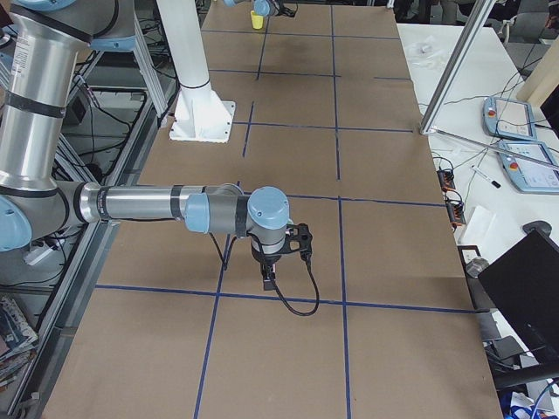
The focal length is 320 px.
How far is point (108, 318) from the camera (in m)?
0.982
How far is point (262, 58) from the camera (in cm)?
179.4
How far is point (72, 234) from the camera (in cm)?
197.5
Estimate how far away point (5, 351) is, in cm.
146.7
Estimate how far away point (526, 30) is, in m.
2.627
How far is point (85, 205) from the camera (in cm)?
70.9
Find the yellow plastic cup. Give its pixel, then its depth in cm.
(257, 20), 191.3 cm
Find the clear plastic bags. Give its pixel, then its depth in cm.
(424, 55), 195.4 cm
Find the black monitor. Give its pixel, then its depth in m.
(524, 280), 0.821 m
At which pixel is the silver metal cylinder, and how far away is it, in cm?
(473, 268), 108.2 cm
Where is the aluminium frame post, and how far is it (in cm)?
(479, 15), 101.5 cm
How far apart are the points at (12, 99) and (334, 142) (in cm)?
111.8
